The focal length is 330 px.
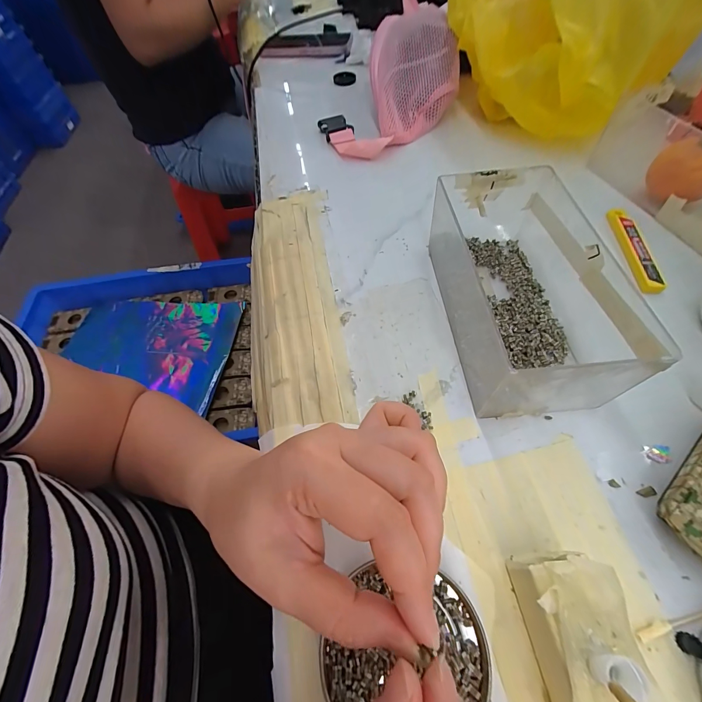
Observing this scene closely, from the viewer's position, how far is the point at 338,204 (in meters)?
0.373

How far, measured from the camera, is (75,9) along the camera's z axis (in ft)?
2.059

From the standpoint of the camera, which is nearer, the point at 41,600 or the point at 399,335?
the point at 41,600

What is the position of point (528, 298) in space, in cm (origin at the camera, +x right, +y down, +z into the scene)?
(14.5, -4.3, 27.3)

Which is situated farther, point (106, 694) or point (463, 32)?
point (463, 32)

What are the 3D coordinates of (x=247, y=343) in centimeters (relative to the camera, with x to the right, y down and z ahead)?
(-18.8, -1.4, 60.8)

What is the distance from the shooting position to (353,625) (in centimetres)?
12.1

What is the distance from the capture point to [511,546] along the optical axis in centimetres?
19.0

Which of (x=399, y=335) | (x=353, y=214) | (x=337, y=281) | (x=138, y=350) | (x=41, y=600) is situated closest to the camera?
(x=41, y=600)

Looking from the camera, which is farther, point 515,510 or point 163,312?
point 163,312

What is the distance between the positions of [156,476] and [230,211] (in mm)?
1284

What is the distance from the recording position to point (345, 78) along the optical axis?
51.2cm

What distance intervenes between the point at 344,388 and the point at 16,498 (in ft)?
0.600

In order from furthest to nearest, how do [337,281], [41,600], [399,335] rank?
1. [337,281]
2. [399,335]
3. [41,600]

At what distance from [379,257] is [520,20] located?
32.0 cm

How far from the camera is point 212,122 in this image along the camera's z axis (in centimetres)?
77.7

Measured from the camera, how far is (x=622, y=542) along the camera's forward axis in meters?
0.189

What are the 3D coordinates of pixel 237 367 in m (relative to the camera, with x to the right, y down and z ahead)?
(-0.195, 0.029, 0.578)

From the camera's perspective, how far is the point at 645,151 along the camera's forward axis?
36.9 cm

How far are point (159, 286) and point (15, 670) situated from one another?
2.094 ft

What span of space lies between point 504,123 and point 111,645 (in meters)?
0.603

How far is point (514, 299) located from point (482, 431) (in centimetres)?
11.7

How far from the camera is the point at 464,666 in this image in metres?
0.161
